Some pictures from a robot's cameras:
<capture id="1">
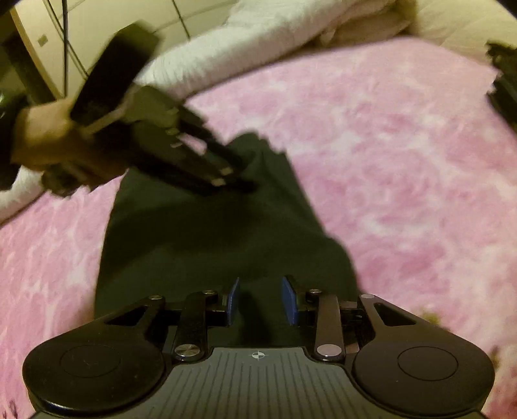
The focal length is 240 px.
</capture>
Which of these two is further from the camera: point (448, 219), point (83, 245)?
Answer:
point (83, 245)
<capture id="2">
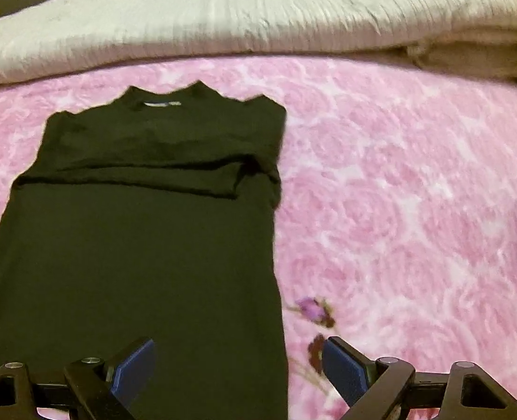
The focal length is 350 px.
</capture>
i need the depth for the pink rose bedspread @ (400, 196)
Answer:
54.3 centimetres
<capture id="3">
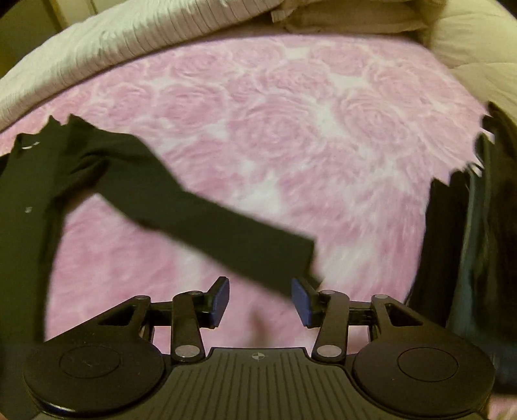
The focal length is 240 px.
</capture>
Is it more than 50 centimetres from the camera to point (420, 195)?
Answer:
no
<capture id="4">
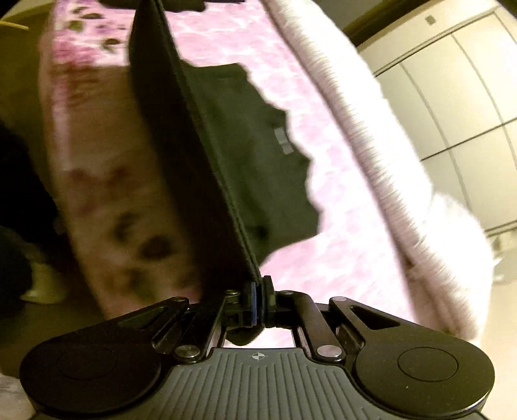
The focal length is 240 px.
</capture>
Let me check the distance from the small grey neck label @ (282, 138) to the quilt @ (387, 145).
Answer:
54.1 centimetres
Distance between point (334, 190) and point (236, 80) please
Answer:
42.7 centimetres
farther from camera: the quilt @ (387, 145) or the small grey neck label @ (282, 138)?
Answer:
the quilt
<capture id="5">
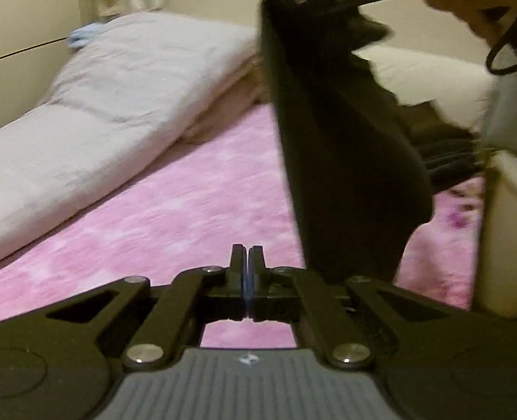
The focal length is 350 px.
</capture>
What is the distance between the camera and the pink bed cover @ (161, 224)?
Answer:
75.0 centimetres
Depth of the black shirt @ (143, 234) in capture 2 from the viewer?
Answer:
48.7 centimetres
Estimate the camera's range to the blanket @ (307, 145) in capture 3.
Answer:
31.2 centimetres
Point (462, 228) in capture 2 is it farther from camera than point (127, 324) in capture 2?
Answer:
yes
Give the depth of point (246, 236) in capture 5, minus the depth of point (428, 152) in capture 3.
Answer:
42.1 centimetres
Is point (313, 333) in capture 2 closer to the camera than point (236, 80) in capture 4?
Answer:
yes
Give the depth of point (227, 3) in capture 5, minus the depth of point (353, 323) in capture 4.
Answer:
127.5 centimetres
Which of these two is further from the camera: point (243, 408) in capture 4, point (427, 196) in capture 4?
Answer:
point (427, 196) in capture 4
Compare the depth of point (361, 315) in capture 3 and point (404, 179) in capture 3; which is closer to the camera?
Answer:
point (361, 315) in capture 3
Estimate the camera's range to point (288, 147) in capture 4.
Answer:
58.6 centimetres
